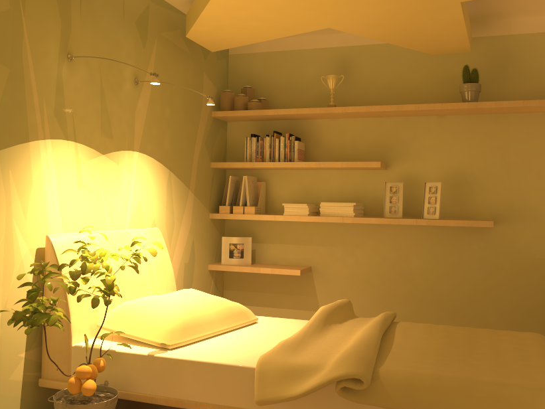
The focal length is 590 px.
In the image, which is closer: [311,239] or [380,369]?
[380,369]

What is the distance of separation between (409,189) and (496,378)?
7.63 feet

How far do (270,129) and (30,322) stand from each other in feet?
9.77

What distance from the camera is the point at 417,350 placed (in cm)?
261

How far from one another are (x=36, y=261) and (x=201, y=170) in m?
1.81

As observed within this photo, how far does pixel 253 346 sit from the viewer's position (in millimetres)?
2794

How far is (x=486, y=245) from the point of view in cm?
421

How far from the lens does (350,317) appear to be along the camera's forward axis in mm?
3336

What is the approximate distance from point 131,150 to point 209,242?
4.18 ft

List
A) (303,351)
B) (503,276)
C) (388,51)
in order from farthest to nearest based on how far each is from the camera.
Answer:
(388,51)
(503,276)
(303,351)

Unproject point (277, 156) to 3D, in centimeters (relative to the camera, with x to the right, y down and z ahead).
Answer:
(4, -37, 448)

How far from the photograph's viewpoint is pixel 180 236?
4182mm

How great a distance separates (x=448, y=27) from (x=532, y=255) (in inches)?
67.3

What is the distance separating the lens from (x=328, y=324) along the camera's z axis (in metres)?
3.04

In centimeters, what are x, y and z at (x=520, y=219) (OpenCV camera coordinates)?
(174, 10, 413)

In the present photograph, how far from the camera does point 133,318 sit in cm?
287

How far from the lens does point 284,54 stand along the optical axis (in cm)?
473

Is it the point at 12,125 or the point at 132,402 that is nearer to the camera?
the point at 12,125

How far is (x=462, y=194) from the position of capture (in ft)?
14.0

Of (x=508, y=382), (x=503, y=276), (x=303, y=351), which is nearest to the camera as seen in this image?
(x=508, y=382)

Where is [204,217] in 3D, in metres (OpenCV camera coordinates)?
(-0.52, 0.10, 4.54)

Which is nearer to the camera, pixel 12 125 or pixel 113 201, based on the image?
pixel 12 125

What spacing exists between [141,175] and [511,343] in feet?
7.54
